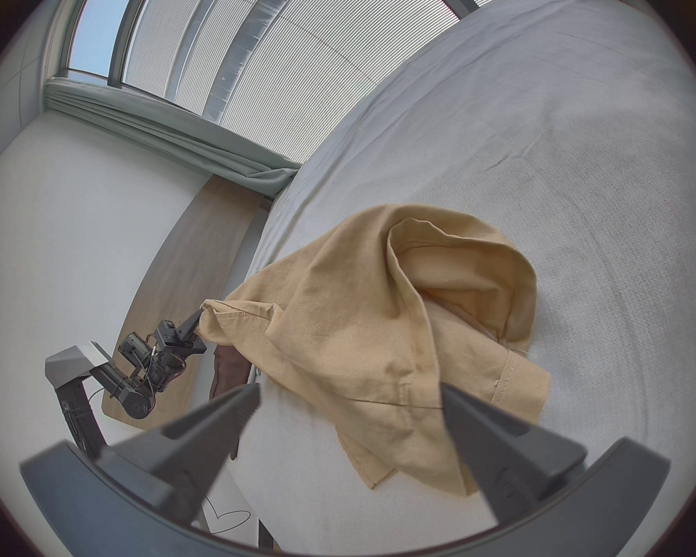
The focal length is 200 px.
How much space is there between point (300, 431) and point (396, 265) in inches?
9.83

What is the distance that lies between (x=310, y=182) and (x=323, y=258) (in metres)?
0.68

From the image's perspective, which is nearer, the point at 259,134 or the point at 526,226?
the point at 526,226

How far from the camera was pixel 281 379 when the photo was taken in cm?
19.9

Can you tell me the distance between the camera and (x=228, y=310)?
0.26 metres

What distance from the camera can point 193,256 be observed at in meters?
0.89

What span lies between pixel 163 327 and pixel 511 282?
489 millimetres

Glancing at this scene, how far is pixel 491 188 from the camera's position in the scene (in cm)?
14.6

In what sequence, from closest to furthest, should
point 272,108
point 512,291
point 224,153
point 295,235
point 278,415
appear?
point 512,291
point 278,415
point 295,235
point 272,108
point 224,153

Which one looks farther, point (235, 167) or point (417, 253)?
point (235, 167)

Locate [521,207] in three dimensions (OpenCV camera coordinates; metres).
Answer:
(0.132, -0.054, 0.120)

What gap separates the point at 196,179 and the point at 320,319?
5.009 feet

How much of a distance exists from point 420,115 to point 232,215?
119.3 cm

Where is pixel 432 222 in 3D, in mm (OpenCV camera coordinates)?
(55, -36, 123)

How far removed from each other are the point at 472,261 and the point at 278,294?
22.7cm

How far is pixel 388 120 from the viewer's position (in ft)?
1.27

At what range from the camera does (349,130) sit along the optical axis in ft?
2.06

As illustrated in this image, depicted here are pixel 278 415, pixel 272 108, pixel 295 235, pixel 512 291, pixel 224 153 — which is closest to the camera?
pixel 512 291

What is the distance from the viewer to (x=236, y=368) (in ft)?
1.39

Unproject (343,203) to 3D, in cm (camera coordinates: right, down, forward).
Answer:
(-0.9, -14.7, 38.2)

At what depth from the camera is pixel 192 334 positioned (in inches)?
12.38

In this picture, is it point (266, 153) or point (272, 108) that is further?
point (266, 153)

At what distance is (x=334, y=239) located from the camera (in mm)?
139
